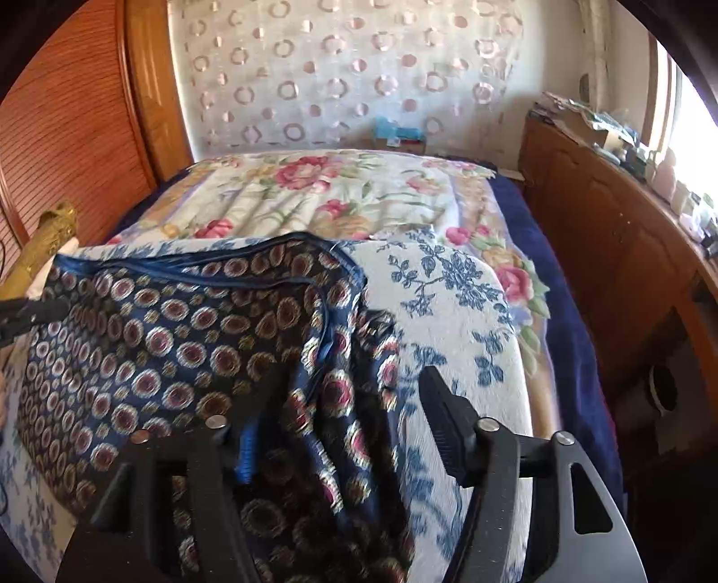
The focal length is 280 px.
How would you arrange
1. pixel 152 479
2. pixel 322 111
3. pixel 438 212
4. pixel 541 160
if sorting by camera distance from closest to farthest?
pixel 152 479
pixel 438 212
pixel 541 160
pixel 322 111

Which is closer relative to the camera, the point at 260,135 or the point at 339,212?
the point at 339,212

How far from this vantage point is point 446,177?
3.028ft

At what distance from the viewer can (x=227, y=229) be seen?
70.8 centimetres

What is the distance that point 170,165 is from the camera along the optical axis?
1.540 metres

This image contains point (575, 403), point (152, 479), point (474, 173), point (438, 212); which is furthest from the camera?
point (474, 173)

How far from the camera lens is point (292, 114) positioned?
1.538m

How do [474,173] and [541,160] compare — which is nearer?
[474,173]

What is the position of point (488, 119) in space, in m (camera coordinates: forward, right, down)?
(1.352, 0.871, -1.149)

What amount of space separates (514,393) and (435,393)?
67 mm

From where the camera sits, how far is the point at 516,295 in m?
0.525

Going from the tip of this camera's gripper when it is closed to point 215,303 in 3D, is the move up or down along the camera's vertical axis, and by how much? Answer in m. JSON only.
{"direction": "up", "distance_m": 0.032}

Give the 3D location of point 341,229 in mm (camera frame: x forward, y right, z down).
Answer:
(690, -30, -171)

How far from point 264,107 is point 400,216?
4.988 ft

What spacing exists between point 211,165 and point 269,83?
2.909ft

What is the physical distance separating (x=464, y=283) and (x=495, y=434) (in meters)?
0.126

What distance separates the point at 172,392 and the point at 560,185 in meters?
1.665

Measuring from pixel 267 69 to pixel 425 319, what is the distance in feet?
6.479

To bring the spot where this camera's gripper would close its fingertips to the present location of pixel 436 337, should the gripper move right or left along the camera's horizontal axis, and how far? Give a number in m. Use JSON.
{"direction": "right", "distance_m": 0.046}

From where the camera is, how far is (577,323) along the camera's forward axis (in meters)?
0.458

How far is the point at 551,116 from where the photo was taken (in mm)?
1029

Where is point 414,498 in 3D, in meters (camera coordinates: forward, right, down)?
(0.094, 0.027, 0.087)

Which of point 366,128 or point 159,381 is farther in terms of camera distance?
point 366,128

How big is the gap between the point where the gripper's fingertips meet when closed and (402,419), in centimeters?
3.3

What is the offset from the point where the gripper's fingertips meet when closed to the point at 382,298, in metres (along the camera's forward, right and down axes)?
(0.041, 0.017, -0.035)

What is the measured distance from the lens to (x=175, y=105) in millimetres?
1362

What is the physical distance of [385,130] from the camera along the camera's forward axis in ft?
4.866
